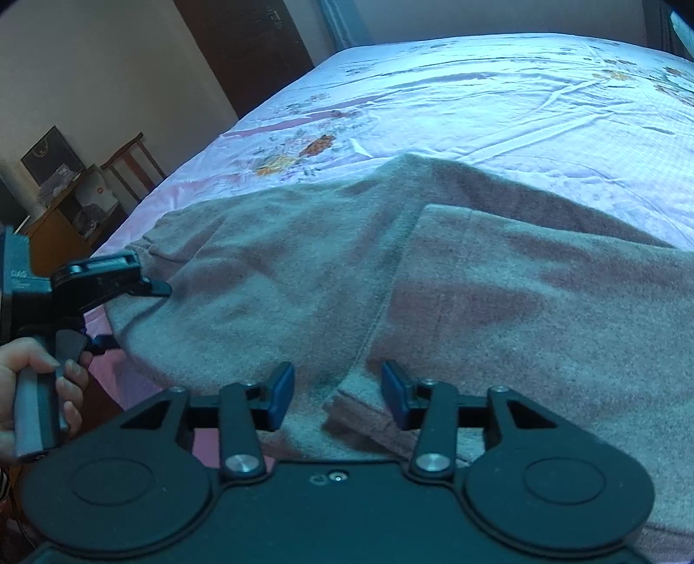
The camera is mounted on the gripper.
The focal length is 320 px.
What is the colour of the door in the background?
Dark brown
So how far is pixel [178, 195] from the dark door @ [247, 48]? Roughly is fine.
192 cm
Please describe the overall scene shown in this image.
A grey fabric garment lies partly folded on a bed covered with a pale, flower-patterned sheet. A dark gripper occupies the foreground, and a hand at the left holds another device whose jaws are at the edge of the fabric. A dark door, a wooden chair and a piece of furniture holding various items are visible in the background.
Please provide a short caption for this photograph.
Grey garment laid on a bed
